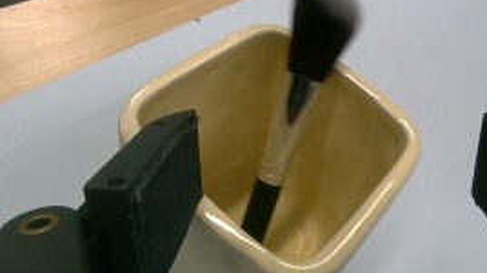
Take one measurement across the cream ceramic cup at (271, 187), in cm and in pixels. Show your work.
Actual size: about 8.2 cm
Opposite edges: (160, 76), (345, 261)
Size in pixels = sqrt((345 - 160)^2 + (261 - 76)^2) = 262 px
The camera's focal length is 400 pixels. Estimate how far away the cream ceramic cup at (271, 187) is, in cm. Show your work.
Depth = focal length * actual size / size in pixels = 400 * 8.2 / 262 = 12.5 cm
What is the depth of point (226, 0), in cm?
37.4
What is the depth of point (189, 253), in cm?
13.2
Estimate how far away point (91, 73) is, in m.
0.261
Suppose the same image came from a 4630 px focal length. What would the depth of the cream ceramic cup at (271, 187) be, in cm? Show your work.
Depth = focal length * actual size / size in pixels = 4630 * 8.2 / 262 = 144.9 cm
